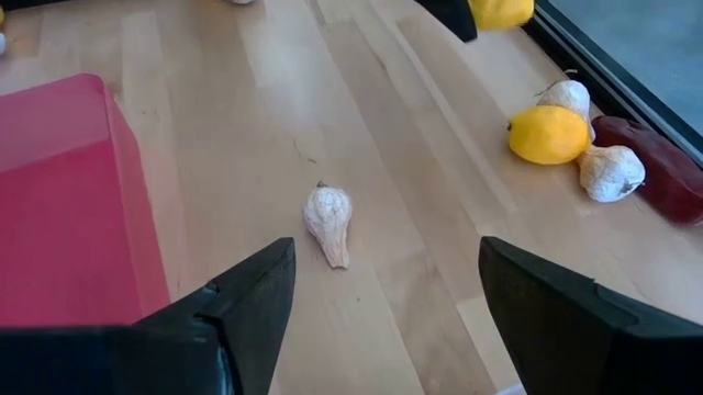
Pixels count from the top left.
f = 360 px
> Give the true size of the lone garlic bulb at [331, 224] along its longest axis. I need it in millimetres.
Approx. 56 millimetres.
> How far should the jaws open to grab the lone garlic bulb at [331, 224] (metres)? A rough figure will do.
Approx. 0.03 metres.
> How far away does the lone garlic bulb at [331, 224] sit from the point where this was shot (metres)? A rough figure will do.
Approx. 0.28 metres.
